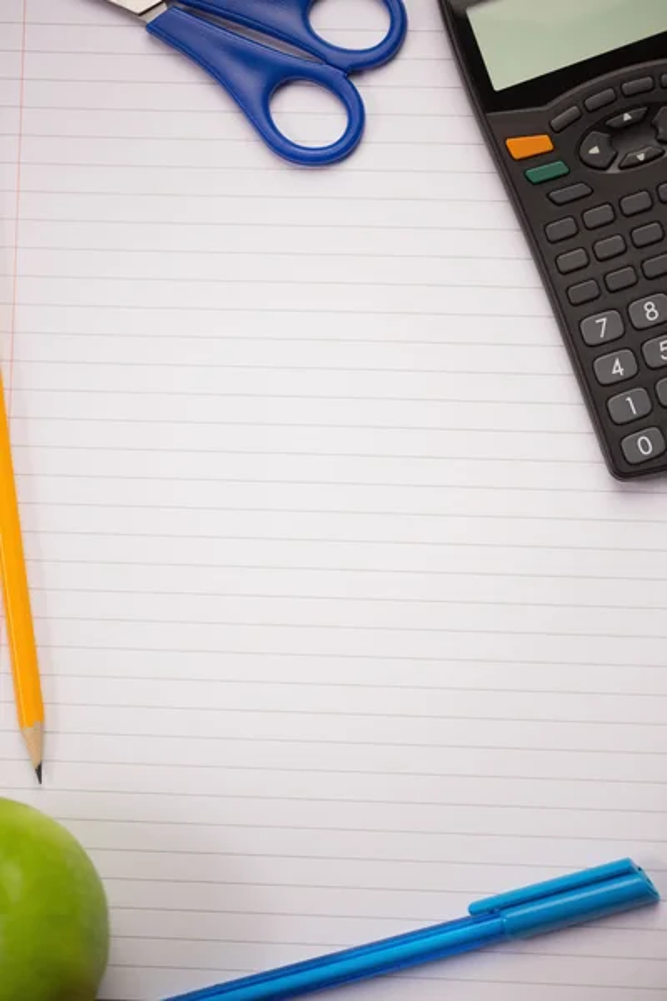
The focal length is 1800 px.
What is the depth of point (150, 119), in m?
0.557
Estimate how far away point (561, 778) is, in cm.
50.2
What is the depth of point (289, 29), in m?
0.554
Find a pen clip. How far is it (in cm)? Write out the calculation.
Pixel: (569, 900)
Edges: (472, 916), (651, 883)
Apparent span = √((651 - 472)² + (916 - 883)²) = 182 px
Actual span ≈ 4.9 cm
Depth = focal length · actual span / apparent span = 1800 · 4.9 / 182 = 48.5 cm
